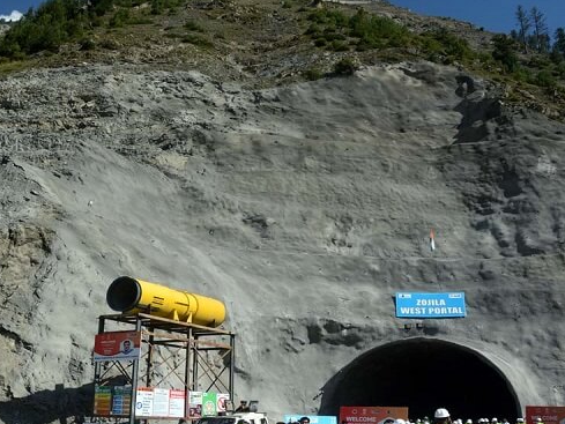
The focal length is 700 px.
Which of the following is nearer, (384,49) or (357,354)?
(357,354)

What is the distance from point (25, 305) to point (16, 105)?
757 inches

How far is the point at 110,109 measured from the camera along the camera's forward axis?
132 ft

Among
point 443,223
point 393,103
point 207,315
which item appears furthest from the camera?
point 393,103

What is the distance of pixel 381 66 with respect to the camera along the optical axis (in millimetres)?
47447

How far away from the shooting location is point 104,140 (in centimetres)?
3786

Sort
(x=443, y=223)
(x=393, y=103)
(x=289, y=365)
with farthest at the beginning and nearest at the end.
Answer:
(x=393, y=103) > (x=443, y=223) > (x=289, y=365)

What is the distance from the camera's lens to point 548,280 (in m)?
34.2

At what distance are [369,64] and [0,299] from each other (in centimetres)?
3153

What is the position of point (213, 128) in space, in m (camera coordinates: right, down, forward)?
(-4.04, -4.84, 40.61)

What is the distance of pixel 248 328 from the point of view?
3067cm

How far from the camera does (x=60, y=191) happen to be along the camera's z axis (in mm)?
30942

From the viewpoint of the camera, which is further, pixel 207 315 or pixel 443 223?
pixel 443 223

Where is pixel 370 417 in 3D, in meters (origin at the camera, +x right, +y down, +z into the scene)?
(3.54, 8.30, 28.22)

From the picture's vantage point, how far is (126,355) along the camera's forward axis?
21325mm

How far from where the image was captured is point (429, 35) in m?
73.6

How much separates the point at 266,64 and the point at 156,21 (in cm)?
1722

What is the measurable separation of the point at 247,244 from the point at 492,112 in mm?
18020

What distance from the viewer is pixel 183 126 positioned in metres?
40.4

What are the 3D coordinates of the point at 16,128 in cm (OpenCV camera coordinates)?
(-1403, -439, 3655)

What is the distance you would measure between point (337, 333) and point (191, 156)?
13.4 meters

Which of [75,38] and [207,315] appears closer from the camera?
[207,315]

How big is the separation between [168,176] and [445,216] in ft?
49.5
